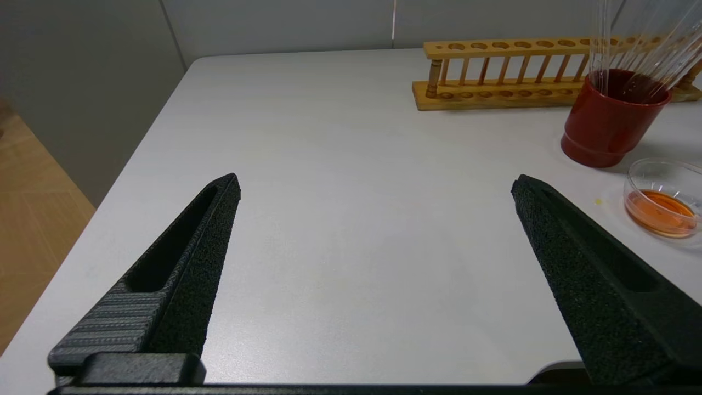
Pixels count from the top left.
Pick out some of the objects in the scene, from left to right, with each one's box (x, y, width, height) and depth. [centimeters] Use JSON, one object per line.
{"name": "wooden test tube rack", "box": [412, 38, 290, 72], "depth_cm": 52.5}
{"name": "red cup", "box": [561, 70, 111, 97], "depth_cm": 39.3}
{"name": "clear glass bowl", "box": [624, 158, 78, 80], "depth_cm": 38.5}

